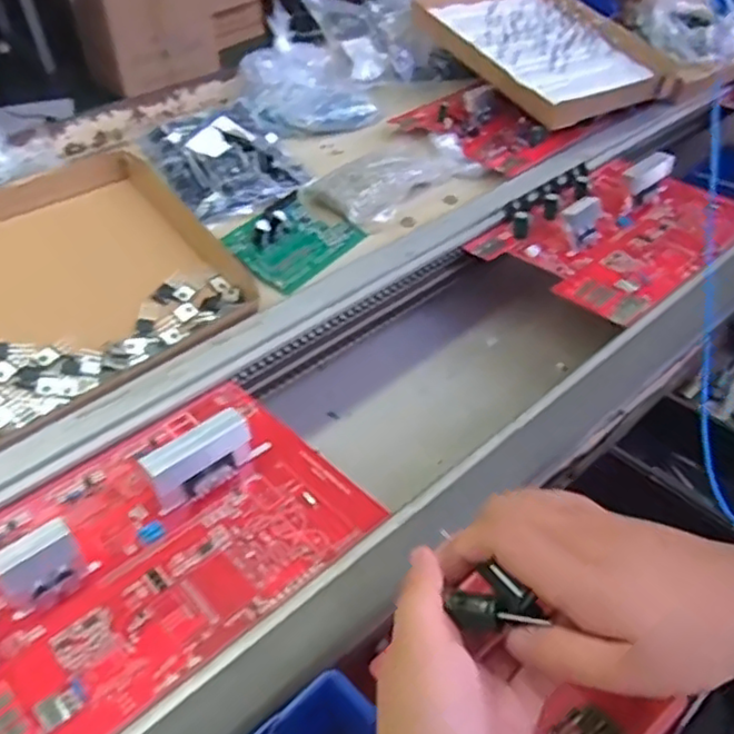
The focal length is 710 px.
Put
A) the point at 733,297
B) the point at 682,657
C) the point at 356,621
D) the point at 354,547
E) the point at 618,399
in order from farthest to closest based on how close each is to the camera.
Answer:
the point at 733,297
the point at 618,399
the point at 354,547
the point at 356,621
the point at 682,657

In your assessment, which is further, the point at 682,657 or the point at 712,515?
the point at 712,515

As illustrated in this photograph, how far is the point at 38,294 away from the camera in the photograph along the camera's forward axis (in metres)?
0.717

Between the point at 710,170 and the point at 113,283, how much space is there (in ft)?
2.671

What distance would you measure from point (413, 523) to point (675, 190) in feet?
1.920

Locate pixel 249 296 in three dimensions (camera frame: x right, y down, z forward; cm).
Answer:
(-11.3, -6.8, 68.2)

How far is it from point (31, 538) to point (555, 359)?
1.829 ft

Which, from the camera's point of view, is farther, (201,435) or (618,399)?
(618,399)

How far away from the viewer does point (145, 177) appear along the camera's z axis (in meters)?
0.735

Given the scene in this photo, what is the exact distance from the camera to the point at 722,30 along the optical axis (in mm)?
1122

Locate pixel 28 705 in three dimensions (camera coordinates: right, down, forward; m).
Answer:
(-0.193, 0.193, 0.403)

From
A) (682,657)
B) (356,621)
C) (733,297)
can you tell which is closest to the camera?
(682,657)

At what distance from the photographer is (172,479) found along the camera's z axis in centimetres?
48.4

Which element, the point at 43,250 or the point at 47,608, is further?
the point at 43,250

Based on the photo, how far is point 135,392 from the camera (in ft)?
1.914

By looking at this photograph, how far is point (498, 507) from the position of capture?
31.4cm

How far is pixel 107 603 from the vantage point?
450mm

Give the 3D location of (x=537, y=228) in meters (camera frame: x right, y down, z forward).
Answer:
(0.189, -0.153, 0.782)

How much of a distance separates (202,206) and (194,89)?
292 millimetres

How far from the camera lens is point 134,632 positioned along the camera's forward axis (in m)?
0.433

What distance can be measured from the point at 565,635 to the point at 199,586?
0.257 m

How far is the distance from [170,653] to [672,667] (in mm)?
284

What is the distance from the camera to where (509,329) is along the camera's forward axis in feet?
2.605
